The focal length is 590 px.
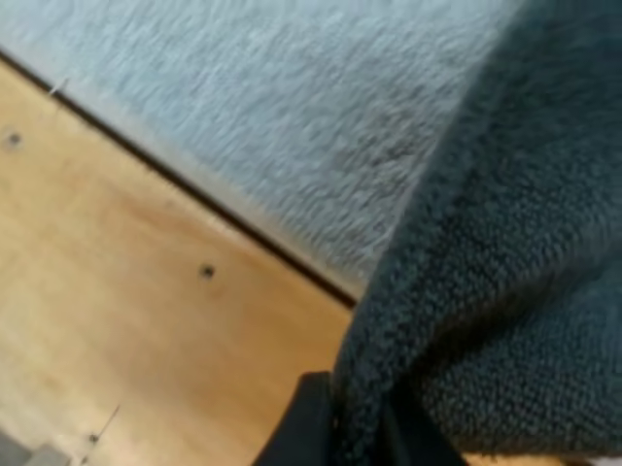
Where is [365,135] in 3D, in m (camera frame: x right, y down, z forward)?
(0.012, -0.026, 0.146)

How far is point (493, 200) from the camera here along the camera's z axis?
0.412 ft

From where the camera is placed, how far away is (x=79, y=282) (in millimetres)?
156

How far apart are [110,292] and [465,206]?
0.306ft

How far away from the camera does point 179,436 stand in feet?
0.540

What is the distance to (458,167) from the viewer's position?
0.126 metres

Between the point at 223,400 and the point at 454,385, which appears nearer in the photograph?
the point at 454,385

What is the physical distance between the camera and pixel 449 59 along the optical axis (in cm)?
14.1

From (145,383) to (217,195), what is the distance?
56mm

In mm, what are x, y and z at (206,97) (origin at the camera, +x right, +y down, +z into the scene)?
(-27, -35, 145)

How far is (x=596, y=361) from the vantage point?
130mm

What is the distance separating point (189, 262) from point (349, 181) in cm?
4.6

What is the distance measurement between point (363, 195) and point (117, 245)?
6.5cm

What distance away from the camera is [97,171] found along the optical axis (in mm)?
149

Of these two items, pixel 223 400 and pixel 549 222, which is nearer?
pixel 549 222

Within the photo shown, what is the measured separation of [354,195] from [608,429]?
3.11 inches

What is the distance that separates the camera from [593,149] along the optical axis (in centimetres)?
12.7

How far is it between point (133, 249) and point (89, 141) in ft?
0.095

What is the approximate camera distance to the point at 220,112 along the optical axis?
0.146 metres

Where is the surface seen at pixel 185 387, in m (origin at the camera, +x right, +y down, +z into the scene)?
(-0.036, 0.040, 0.161)
